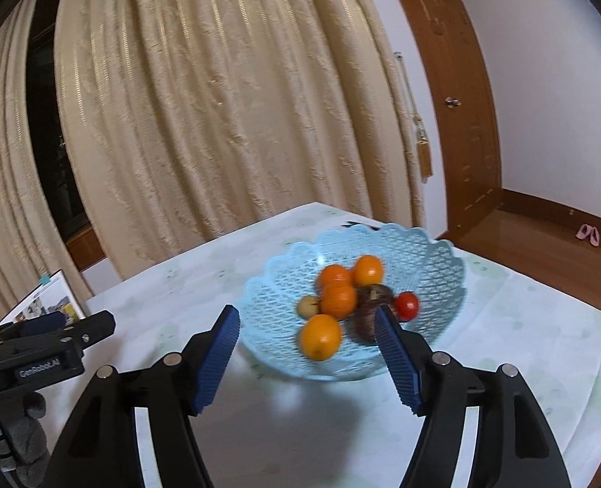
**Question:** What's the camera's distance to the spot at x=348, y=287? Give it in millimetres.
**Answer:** 241 millimeters

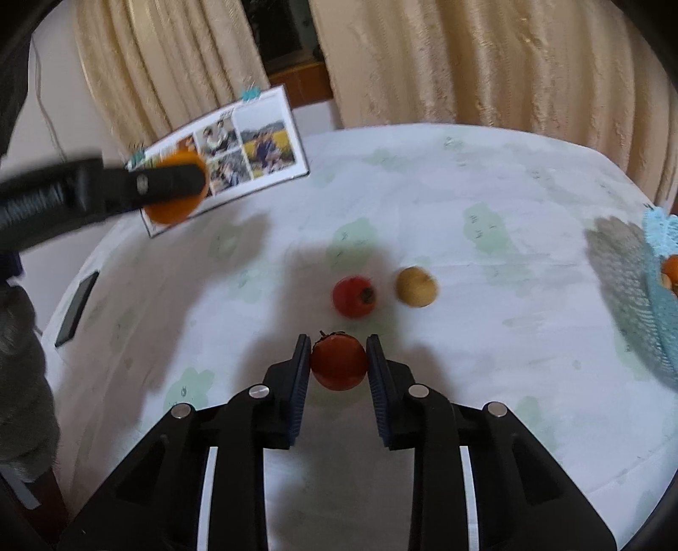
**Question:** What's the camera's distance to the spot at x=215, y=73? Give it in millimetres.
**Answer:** 444 millimeters

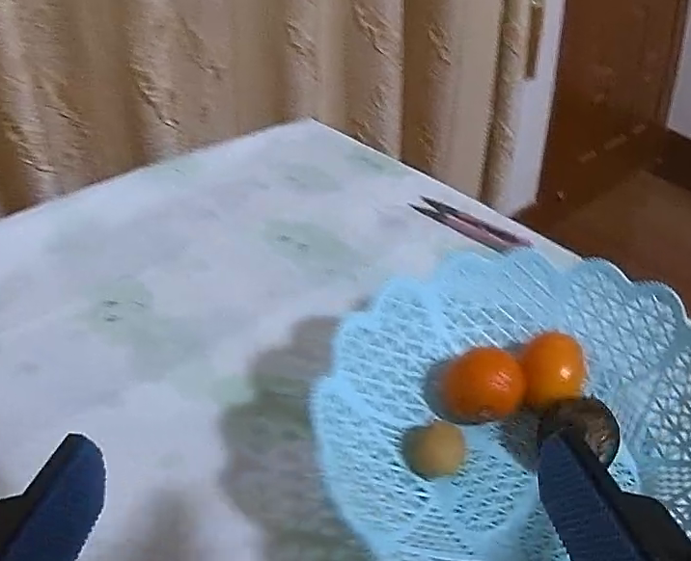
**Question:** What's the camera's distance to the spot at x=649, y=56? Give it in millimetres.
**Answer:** 1814 millimeters

